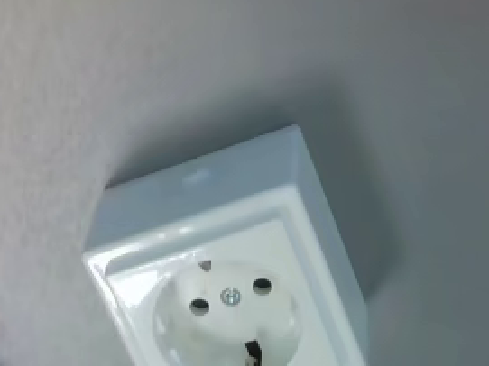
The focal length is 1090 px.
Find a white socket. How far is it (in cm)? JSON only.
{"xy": [213, 256], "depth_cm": 28.1}
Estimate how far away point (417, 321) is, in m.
0.348
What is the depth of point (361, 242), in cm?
33.4
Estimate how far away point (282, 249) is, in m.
0.282
